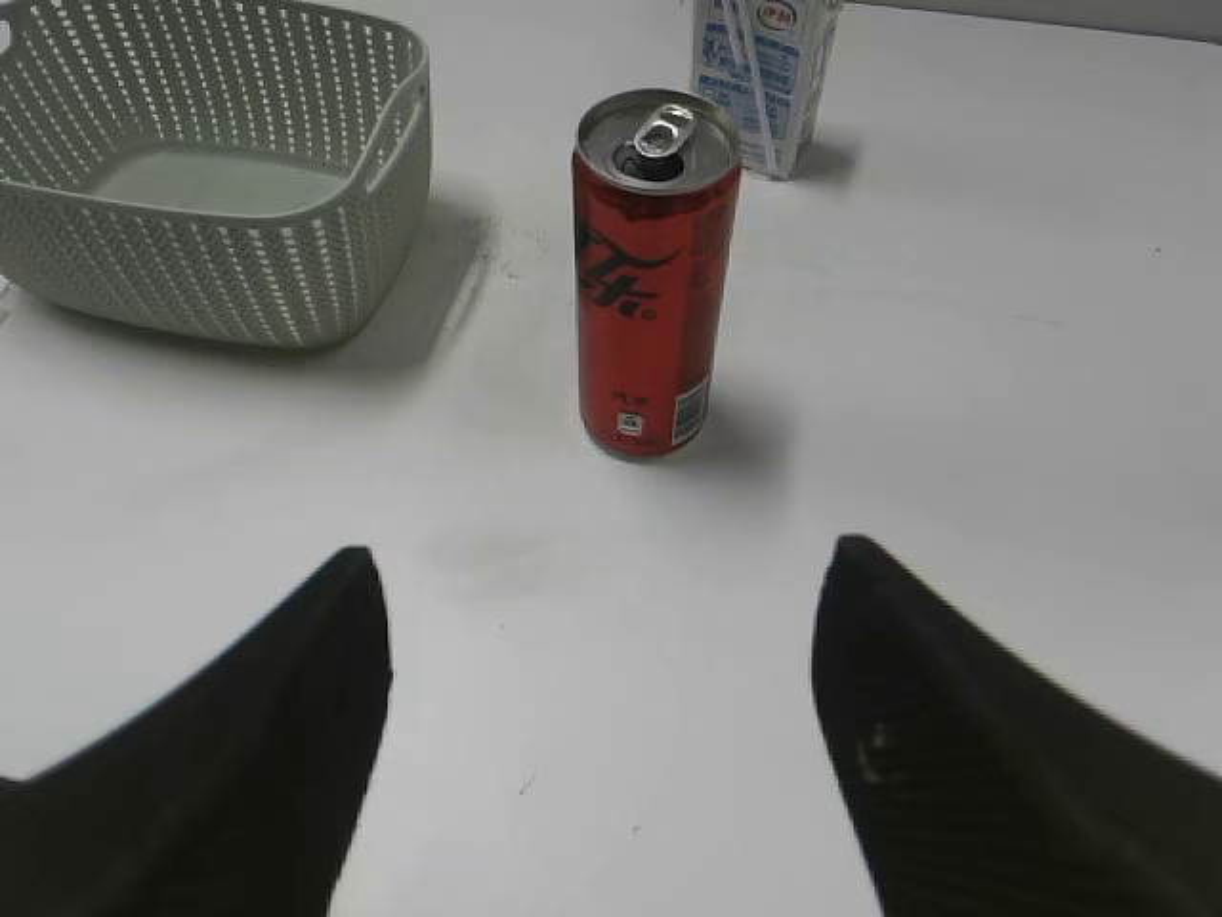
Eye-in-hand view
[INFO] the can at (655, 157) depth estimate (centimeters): 28.8
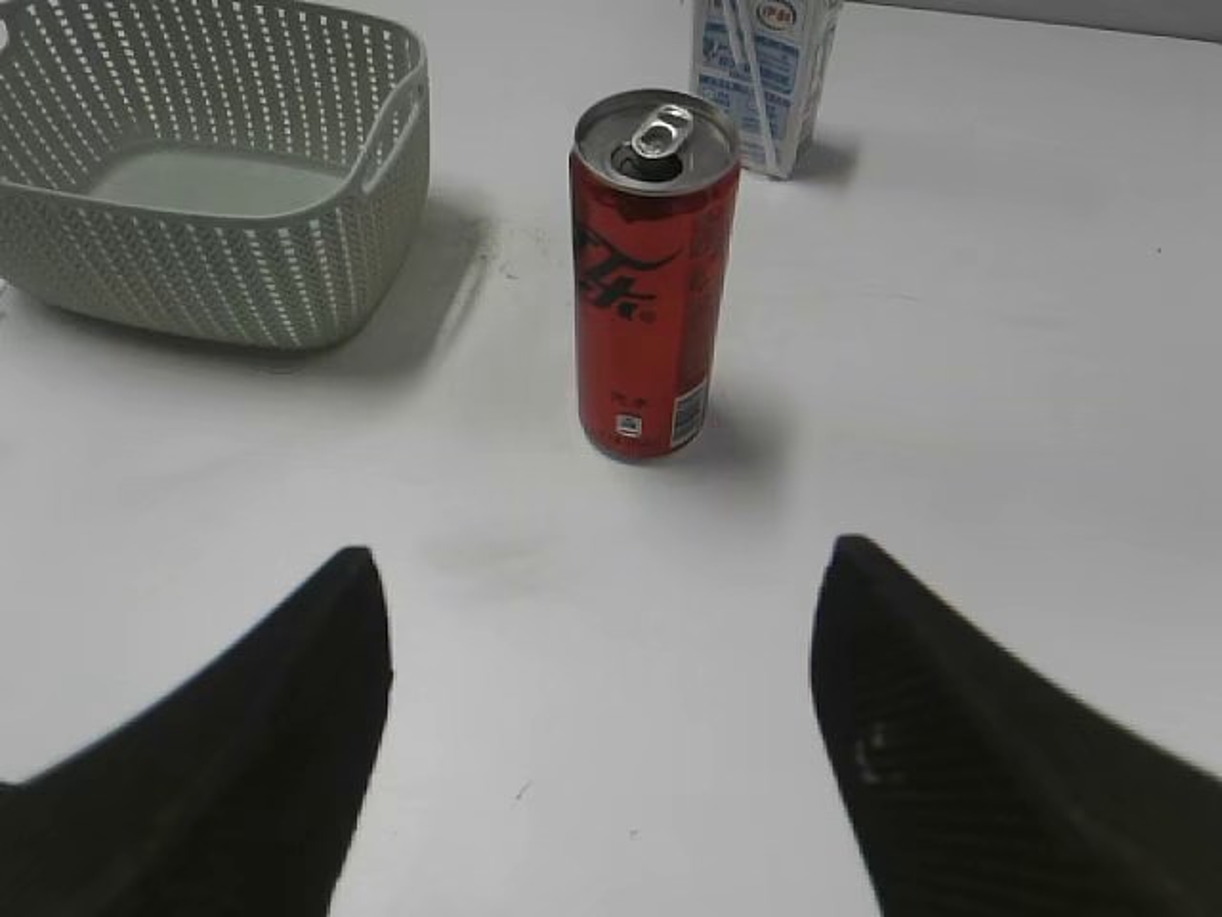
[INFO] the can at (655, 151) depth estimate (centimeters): 29.1
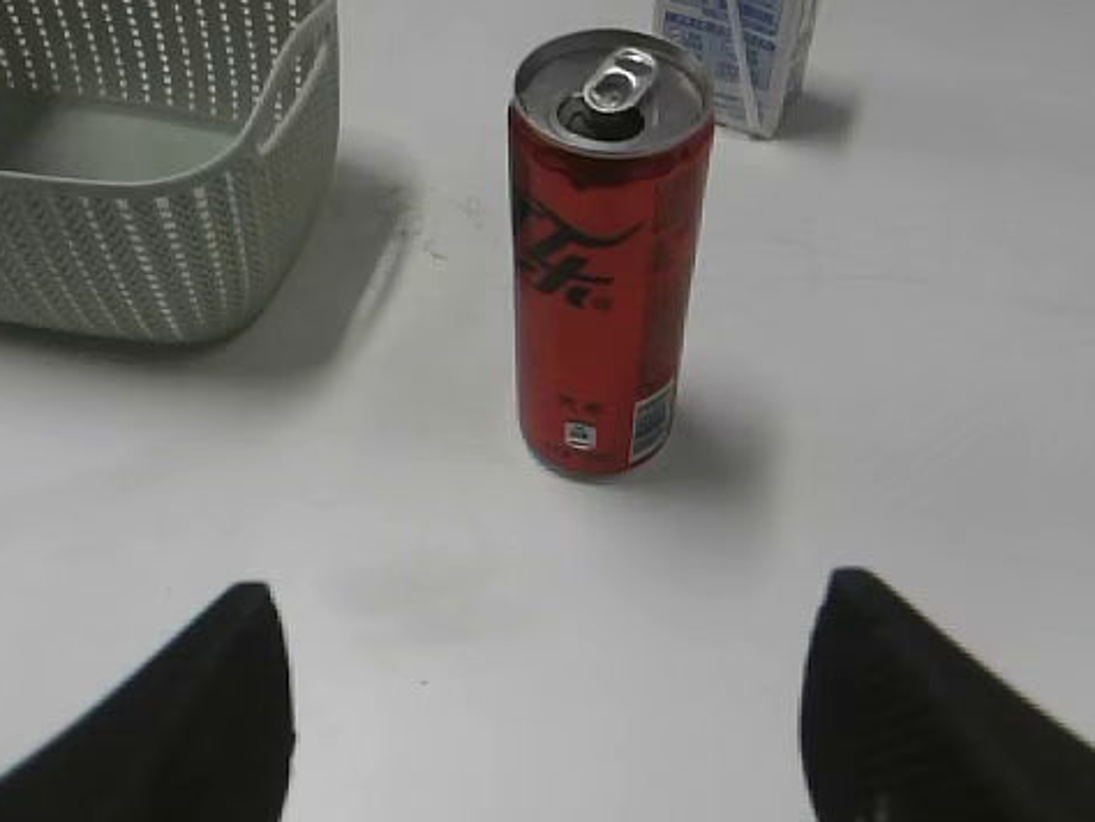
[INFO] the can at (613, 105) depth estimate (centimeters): 29.1
